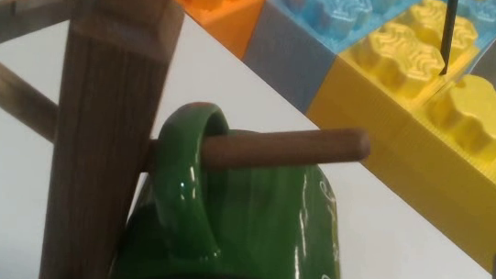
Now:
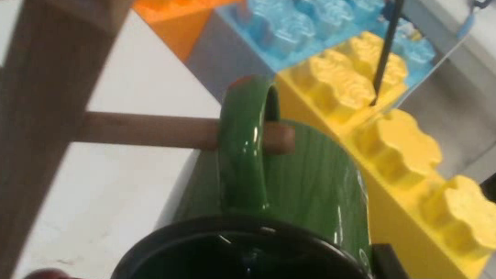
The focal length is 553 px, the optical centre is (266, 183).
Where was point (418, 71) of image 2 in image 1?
[489, 30]
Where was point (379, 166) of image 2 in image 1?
[457, 138]
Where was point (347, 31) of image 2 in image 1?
[406, 0]
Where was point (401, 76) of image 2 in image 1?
[470, 39]
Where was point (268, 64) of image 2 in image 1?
[327, 47]
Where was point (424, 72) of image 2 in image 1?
[495, 32]
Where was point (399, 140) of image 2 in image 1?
[476, 108]
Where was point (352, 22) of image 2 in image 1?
out of view
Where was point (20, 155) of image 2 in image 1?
[89, 195]
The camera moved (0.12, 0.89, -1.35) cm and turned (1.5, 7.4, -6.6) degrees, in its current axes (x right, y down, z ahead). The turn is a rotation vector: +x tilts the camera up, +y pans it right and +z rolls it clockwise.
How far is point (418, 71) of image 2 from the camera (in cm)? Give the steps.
Same point in image 1: (489, 30)
Lens distortion: small
Corrected for the turn = (489, 30) rotated by (-1.5, -7.4, 6.6) degrees = (423, 73)
Parallax in x = 423 - 418 = 5 px, too small to triangulate
Estimated depth ≈ 107.0 cm
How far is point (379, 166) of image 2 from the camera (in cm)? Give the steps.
Same point in image 1: (457, 138)
Lens distortion: small
Corrected for the turn = (457, 138) rotated by (-1.5, -7.4, 6.6) degrees = (383, 171)
Parallax in y = 171 - 166 = 5 px, too small to triangulate
Estimated depth ≈ 84.0 cm
